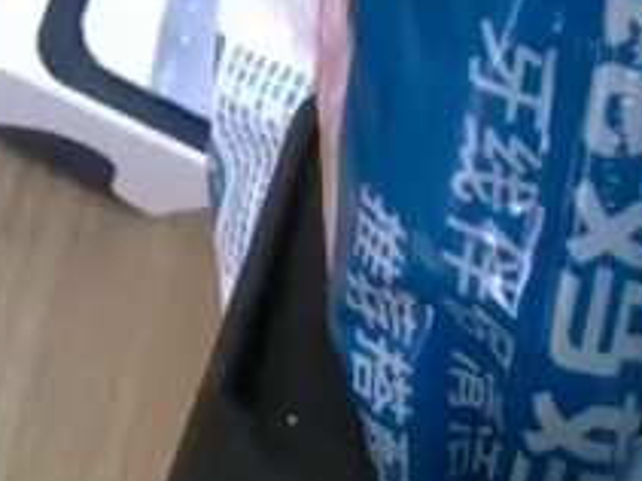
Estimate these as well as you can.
Could you estimate how far point (98, 56) is from the camera?
(a) 0.276 m
(b) 0.176 m
a
What's the range from the camera to point (360, 312)?
(a) 0.024 m
(b) 0.068 m
(c) 0.041 m
(d) 0.114 m
b
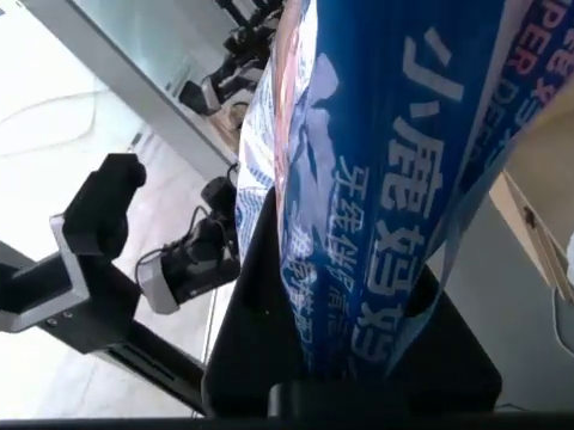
Could you estimate how far point (489, 321) is from the camera?
(a) 0.624 m
(b) 1.371 m
(c) 0.284 m
b
What's the range from the camera to point (551, 275)?
(a) 0.381 m
(b) 0.658 m
(c) 1.136 m
(d) 1.963 m
c
